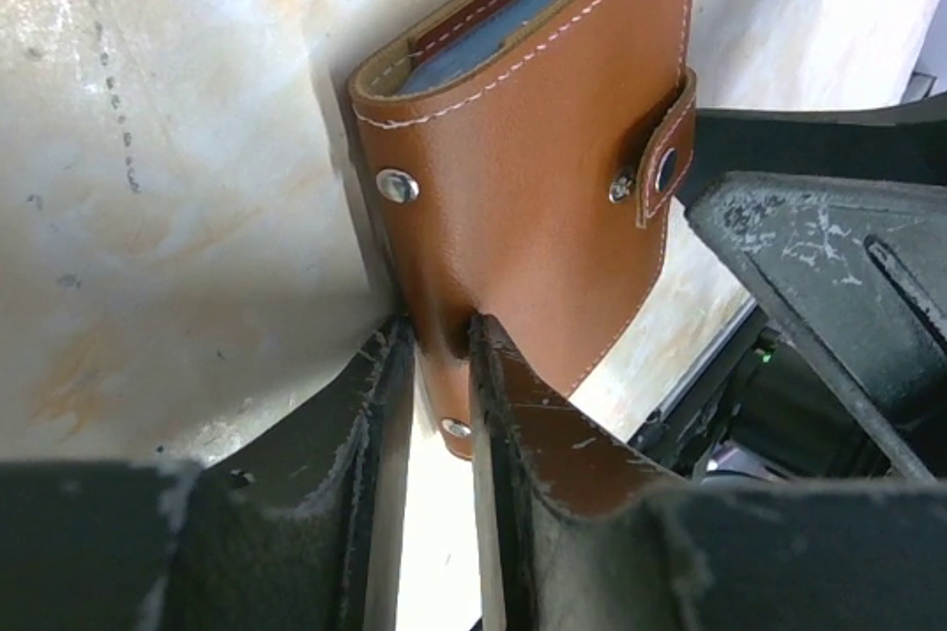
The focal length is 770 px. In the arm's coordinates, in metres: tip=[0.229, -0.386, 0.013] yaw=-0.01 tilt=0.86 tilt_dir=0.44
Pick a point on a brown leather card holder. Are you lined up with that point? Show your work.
Brown leather card holder: pixel (523, 101)
Spot straight below the gripper: (434, 332)
Error right in the picture ~ 0.008 m
Error up in the picture ~ 0.049 m
Picture right, in the arm's axes = (cos(yaw), sin(yaw)) = (cos(-0.01), sin(-0.01)) = (1.000, -0.010)
Picture up, in the arm's axes = (-sin(yaw), cos(yaw)) = (0.010, 1.000)
Move = error right * picture right + error up * picture up = 0.008 * (1.000, -0.010) + 0.049 * (0.010, 1.000) = (0.008, 0.049) m
Target = tip + move = (0.229, -0.386) + (0.008, 0.049) = (0.237, -0.337) m
Length of the move = sqrt(0.008**2 + 0.049**2) = 0.050 m
Lined up (within 0.02 m)? 0.050 >= 0.02, so no
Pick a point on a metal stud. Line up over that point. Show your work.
Metal stud: pixel (398, 188)
Spot straight below the gripper: (434, 332)
Error right in the picture ~ -0.013 m
Error up in the picture ~ 0.039 m
Picture right, in the arm's axes = (cos(yaw), sin(yaw)) = (cos(-0.01), sin(-0.01)) = (1.000, -0.010)
Picture up, in the arm's axes = (-sin(yaw), cos(yaw)) = (0.010, 1.000)
Move = error right * picture right + error up * picture up = -0.013 * (1.000, -0.010) + 0.039 * (0.010, 1.000) = (-0.013, 0.039) m
Target = tip + move = (0.229, -0.386) + (-0.013, 0.039) = (0.216, -0.347) m
Length of the move = sqrt((-0.013)**2 + 0.039**2) = 0.041 m
Already lined up (within 0.02 m)? 0.041 >= 0.02, so no
